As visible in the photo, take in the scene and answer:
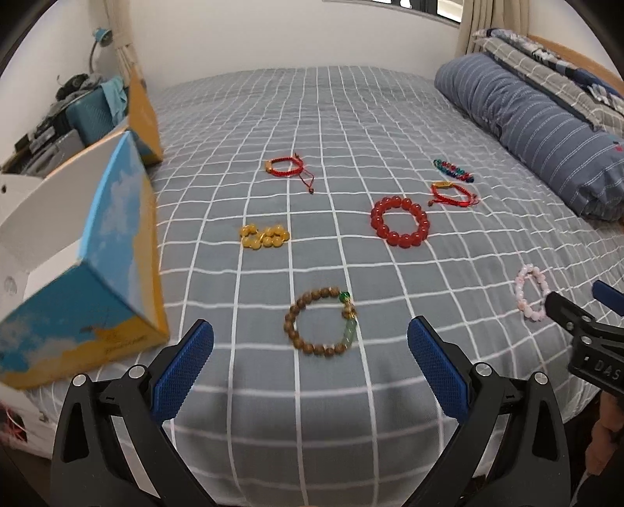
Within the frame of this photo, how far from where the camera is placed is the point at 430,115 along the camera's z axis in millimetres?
590

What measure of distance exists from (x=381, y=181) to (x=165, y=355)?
1.018ft

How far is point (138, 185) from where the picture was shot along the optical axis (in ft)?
0.707

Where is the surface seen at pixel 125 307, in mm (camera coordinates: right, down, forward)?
(-121, 33, 120)

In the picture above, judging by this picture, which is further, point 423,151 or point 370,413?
point 423,151

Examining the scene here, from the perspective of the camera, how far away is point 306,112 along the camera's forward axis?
543mm

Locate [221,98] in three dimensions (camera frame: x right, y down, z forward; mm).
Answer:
(-332, -590, 708)

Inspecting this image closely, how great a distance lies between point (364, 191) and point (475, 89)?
73.1cm

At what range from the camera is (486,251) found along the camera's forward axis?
22.7 centimetres

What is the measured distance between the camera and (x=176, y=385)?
2.69 inches

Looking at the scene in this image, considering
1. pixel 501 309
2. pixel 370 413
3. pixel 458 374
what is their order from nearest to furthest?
pixel 458 374 → pixel 370 413 → pixel 501 309

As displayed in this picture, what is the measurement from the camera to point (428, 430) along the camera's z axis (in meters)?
0.117

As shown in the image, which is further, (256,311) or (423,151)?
(423,151)

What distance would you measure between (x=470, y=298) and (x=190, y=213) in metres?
0.322

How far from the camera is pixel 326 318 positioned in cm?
18.4

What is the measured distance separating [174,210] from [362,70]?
3.340 feet

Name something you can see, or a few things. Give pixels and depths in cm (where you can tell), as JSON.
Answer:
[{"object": "checked bedspread", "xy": [351, 116], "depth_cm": 52.8}, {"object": "wooden bead bracelet", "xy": [321, 323]}, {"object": "open blue-and-yellow box", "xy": [97, 273]}, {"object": "yellow beads", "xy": [265, 234], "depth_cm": 24.0}]

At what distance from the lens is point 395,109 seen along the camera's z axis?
1.956 feet
